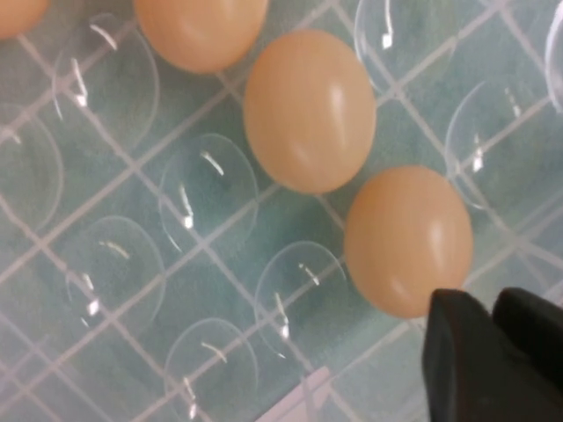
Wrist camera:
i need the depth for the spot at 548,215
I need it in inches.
8.2
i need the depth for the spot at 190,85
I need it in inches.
7.8
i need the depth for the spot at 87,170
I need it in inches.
8.0
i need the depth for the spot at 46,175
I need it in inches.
8.1
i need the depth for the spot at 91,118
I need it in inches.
7.9
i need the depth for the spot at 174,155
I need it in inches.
8.0
